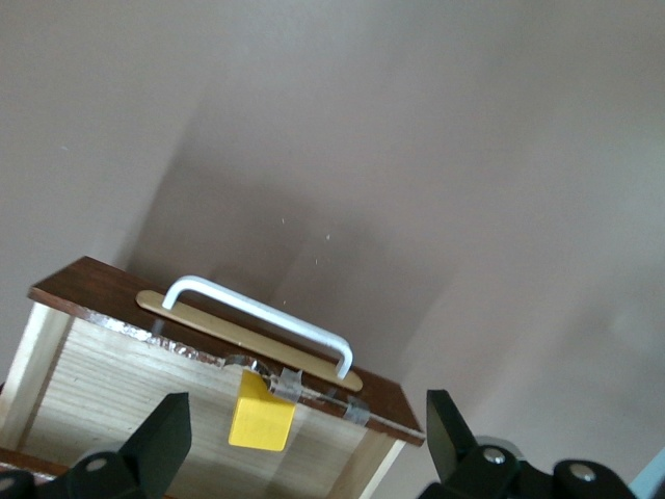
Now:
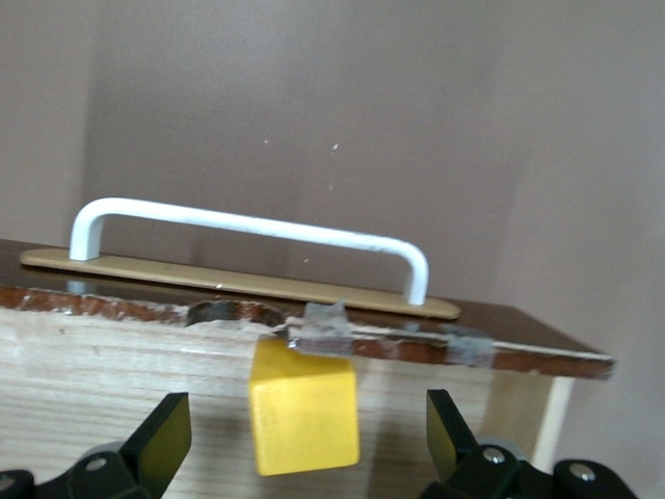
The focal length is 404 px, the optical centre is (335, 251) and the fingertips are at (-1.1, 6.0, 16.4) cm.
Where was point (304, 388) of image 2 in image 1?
[267, 407]
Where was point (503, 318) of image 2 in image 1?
[386, 394]
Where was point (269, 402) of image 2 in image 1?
[246, 409]
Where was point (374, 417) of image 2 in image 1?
[298, 424]
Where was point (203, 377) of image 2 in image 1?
[205, 376]
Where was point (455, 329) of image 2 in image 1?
[354, 400]
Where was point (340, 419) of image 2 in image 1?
[281, 427]
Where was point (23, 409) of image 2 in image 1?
[94, 366]
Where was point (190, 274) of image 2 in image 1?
[225, 331]
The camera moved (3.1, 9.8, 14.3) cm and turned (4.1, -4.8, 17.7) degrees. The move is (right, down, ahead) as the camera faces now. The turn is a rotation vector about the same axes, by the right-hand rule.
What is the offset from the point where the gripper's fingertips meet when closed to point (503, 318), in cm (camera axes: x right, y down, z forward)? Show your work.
Same point in image 1: (386, 394)
Lens distortion: small
Corrected for the turn = (386, 394) rotated by (-4.1, 4.8, -17.7) degrees = (470, 401)
Parallax in y = 401 - 318 = 83 px
Pixels from centre = 401 - 251 = 150 px
Depth = (focal length · move down - pixels from centre · move ahead) / parallax = (404 · 9.8 - 150 · 14.3) / 83 = (3959.2 - 2145) / 83 = 1814.2 / 83 = 21.9 cm
Right of the camera = (x - centre x) · depth / focal length = (503 - 335) · 21.9 / 404 = 9.1 cm
Down from the camera = (y - centre y) · depth / focal length = (318 - 251) · 21.9 / 404 = 3.6 cm
Offset = (right, down, depth) - fingertips = (9.1, 3.6, 21.9) - (-1.1, 6.0, 16.4) = (10.2, -2.4, 5.5) cm
Would closing now pinch that exact spot? no
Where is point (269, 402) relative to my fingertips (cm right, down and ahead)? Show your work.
Same point in image 1: (246, 409)
Lens distortion: small
Corrected for the turn = (246, 409) rotated by (-4.1, 4.8, -17.7) degrees = (336, 456)
Parallax in x = 336 - 269 = 67 px
Pixels from centre = 336 - 335 = 1 px
Depth = (focal length · move right - pixels from centre · move ahead) / parallax = (404 · 3.1 - 1 · 14.3) / 67 = (1252.4 - 14.3) / 67 = 1238.1 / 67 = 18.5 cm
Right of the camera = (x - centre x) · depth / focal length = (269 - 335) · 18.5 / 404 = -3.0 cm
Down from the camera = (y - centre y) · depth / focal length = (402 - 251) · 18.5 / 404 = 6.9 cm
Offset = (right, down, depth) - fingertips = (-3.0, 6.9, 18.5) - (-1.1, 6.0, 16.4) = (-1.9, 0.9, 2.1) cm
Would closing now pinch that exact spot? no
